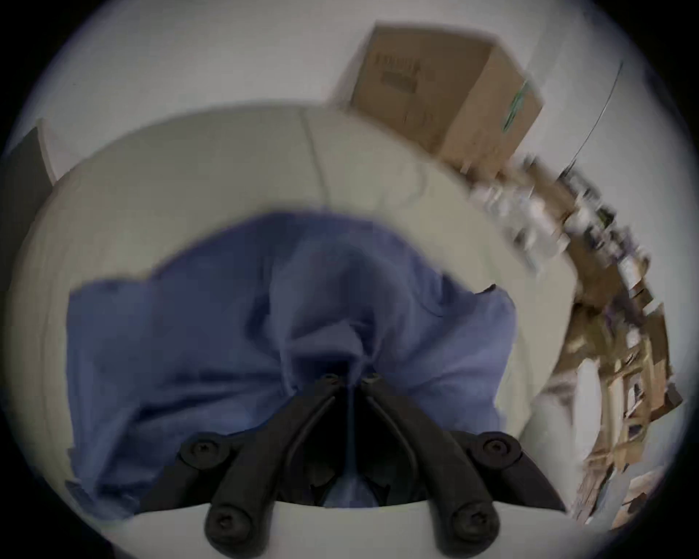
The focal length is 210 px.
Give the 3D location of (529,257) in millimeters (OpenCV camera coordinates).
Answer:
(389, -49, 336)

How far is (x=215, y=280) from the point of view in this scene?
0.508 feet

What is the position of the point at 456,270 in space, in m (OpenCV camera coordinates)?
(0.133, -0.013, 0.237)

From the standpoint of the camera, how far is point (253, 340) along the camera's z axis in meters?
0.143

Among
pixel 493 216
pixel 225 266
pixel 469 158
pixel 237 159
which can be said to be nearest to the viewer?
pixel 225 266

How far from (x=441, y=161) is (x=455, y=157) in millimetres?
151

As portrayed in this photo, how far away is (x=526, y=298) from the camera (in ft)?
0.832

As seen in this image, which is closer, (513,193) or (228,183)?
(228,183)

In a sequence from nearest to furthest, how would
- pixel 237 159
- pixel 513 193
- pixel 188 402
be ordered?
pixel 188 402
pixel 237 159
pixel 513 193

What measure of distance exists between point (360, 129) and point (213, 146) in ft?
1.191

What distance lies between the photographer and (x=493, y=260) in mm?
276

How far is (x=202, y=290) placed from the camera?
14.8cm

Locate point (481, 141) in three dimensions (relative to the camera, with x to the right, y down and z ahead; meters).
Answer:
(0.474, -0.499, 0.535)

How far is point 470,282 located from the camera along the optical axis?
232mm

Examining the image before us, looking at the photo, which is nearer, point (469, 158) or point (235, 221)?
point (235, 221)

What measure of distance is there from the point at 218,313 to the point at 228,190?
169 millimetres

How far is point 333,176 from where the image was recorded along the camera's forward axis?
282 mm

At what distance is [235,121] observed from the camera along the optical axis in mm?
357

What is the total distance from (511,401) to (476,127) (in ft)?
2.429

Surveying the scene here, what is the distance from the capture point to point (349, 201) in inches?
10.11

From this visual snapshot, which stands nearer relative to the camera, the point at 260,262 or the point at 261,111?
the point at 260,262

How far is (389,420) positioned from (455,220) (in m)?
0.326

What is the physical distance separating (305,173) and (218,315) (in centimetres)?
22.7
